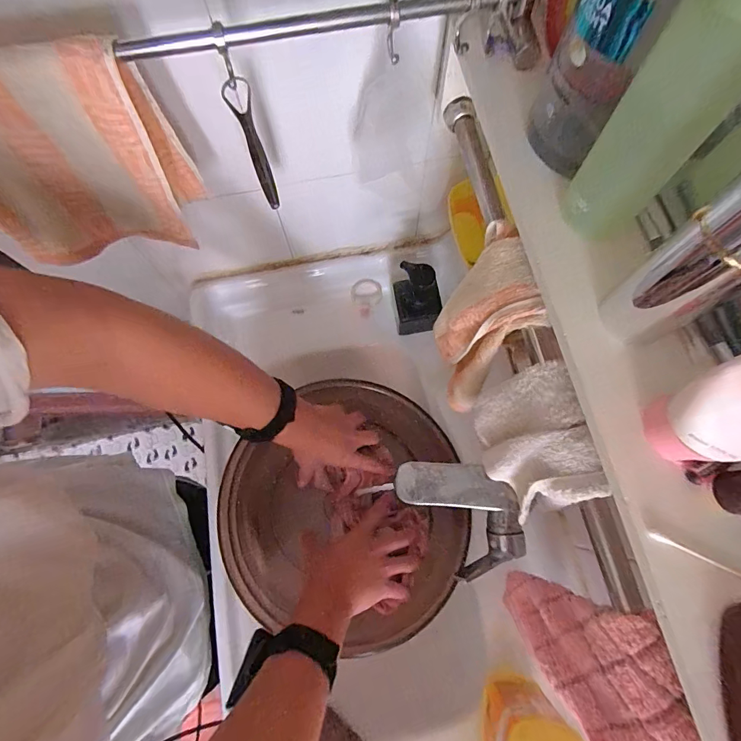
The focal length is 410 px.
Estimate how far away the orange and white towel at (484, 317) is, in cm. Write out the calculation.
Opposite edges: (527, 259), (449, 402)
Physical span ≈ 16.0 cm
Span in pixels = √((527 − 449)² + (402 − 259)²) = 163 px
Distance = focal length × physical span / span in pixels = 410 × 16.0 / 163 = 40.2 cm
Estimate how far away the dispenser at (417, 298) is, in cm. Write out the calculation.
Opposite edges: (408, 261), (418, 333)
Physical span ≈ 10.9 cm
Span in pixels = √((418 − 408)² + (333 − 261)²) = 73 px
Distance = focal length × physical span / span in pixels = 410 × 10.9 / 73 = 61.2 cm
